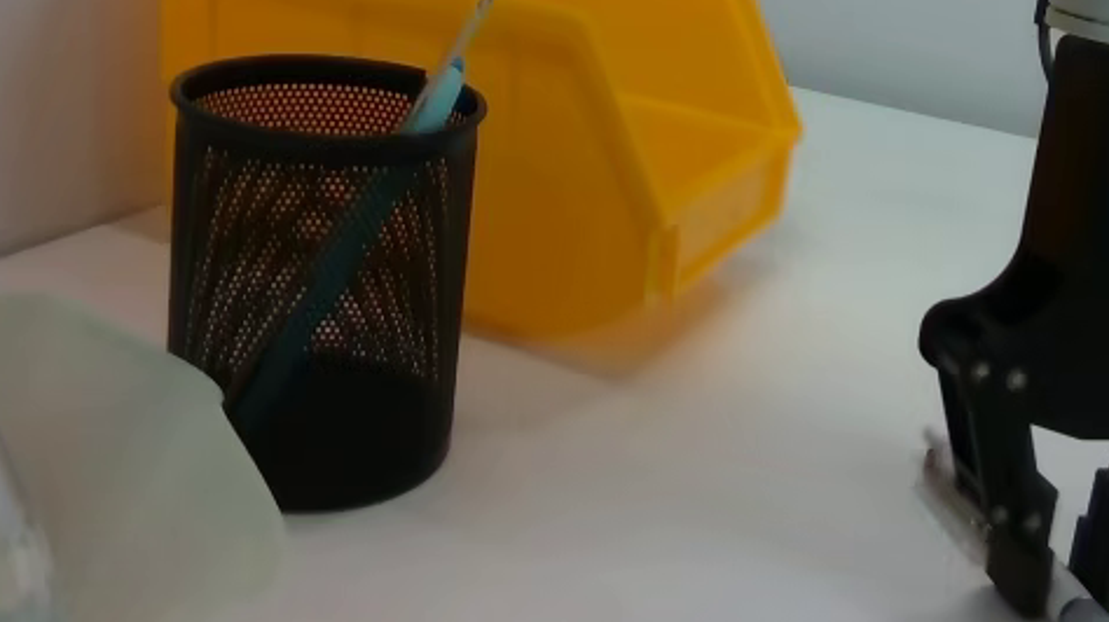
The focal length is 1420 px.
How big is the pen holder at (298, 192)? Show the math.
Physical size ≈ 13.0 cm
Edges: (324, 508), (329, 57)
Size in the image = √((329 - 324)² + (508 - 57)²) = 451 px
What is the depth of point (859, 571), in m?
0.381
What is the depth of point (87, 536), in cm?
30.8
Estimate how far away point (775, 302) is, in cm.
55.5
